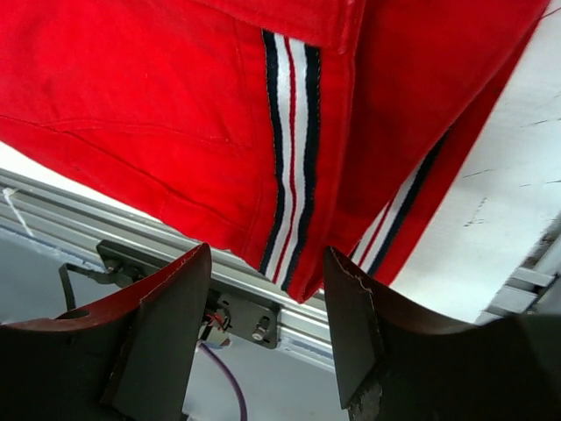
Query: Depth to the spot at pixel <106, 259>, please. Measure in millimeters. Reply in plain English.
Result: 360 mm.
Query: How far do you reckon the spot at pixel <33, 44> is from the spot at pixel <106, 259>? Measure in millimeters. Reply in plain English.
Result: My estimate is 228 mm.
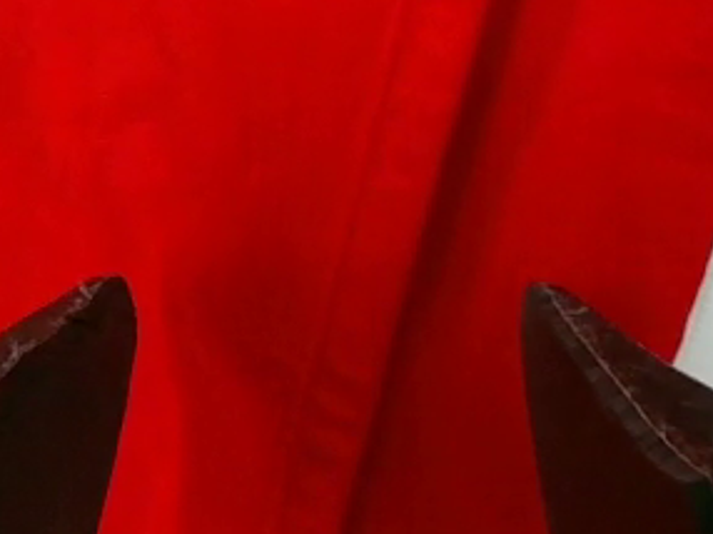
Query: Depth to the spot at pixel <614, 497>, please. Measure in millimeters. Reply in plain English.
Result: 98 mm.
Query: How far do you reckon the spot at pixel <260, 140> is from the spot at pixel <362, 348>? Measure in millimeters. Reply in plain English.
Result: My estimate is 39 mm.
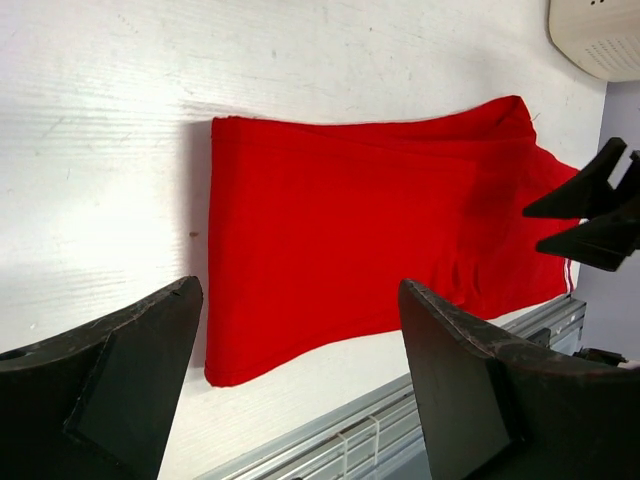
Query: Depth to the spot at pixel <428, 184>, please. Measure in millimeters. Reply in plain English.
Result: 430 mm.
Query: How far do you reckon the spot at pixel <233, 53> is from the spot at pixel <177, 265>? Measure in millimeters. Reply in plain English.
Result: My estimate is 158 mm.
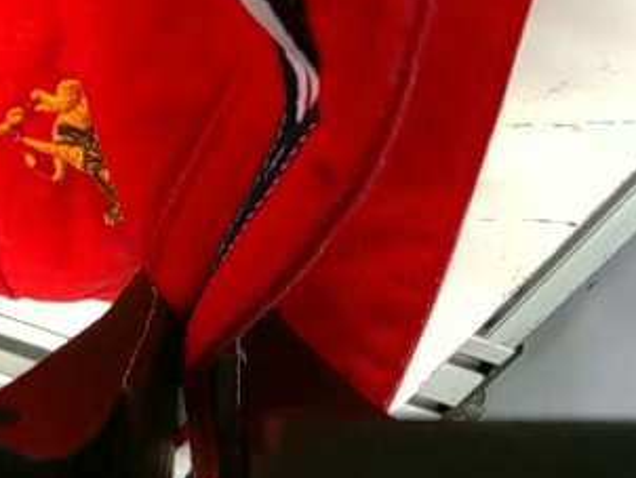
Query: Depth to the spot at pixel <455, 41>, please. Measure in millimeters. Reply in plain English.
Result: 132 mm.
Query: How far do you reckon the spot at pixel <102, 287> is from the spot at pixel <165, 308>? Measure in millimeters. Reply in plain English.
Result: My estimate is 71 mm.
